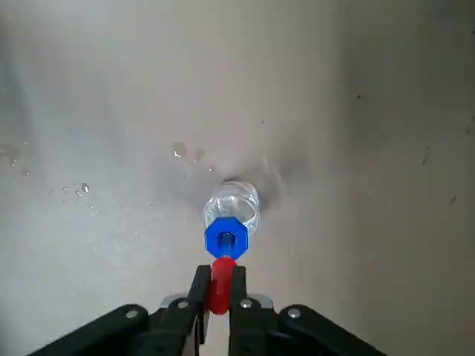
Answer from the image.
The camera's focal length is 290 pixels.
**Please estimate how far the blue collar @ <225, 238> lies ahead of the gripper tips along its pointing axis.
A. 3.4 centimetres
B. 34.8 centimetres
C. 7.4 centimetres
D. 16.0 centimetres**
C

